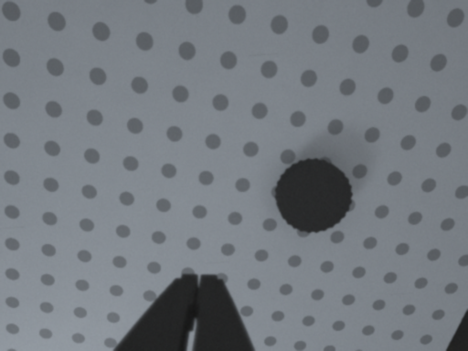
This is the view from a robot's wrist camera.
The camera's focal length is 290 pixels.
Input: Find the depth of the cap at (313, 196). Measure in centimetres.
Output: About 19.7 cm.
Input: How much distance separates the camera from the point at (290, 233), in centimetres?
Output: About 21.9 cm.
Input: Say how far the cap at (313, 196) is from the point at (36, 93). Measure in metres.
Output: About 0.192 m.
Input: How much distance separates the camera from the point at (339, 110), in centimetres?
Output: About 19.4 cm.
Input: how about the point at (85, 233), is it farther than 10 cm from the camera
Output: Yes.
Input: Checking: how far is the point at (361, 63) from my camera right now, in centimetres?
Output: About 18.6 cm.
